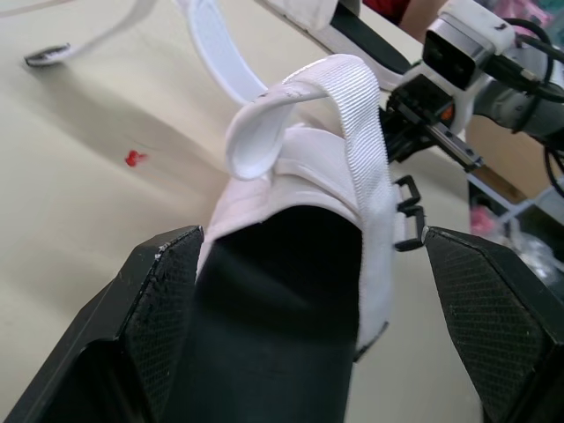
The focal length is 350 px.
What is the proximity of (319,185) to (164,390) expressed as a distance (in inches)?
3.71

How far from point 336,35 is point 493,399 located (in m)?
0.419

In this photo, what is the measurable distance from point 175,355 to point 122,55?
0.808ft

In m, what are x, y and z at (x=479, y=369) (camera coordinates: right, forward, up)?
(0.042, 0.074, -0.034)

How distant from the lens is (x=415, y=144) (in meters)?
0.281

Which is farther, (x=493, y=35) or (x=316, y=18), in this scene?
(x=316, y=18)

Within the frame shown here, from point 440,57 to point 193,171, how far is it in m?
0.184

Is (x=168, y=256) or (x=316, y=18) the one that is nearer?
(x=168, y=256)

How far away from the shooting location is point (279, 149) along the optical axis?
0.487ft

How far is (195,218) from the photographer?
7.67 inches

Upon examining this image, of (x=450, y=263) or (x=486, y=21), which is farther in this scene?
(x=486, y=21)

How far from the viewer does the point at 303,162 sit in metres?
0.150

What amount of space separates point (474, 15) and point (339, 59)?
15.9 cm

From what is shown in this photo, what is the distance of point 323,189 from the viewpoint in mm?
141

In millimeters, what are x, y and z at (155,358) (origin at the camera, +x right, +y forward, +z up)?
(-25, 67, -29)

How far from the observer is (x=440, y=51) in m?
0.232

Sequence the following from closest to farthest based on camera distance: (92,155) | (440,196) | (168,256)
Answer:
(168,256) < (92,155) < (440,196)

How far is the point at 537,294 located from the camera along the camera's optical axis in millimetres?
63

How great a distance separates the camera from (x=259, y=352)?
13.3 cm

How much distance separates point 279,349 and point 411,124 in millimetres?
203

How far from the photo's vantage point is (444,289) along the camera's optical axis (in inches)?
3.60

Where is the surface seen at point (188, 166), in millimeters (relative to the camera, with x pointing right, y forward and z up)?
(-60, 217, 28)

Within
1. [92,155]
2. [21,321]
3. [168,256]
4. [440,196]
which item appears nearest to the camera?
[168,256]
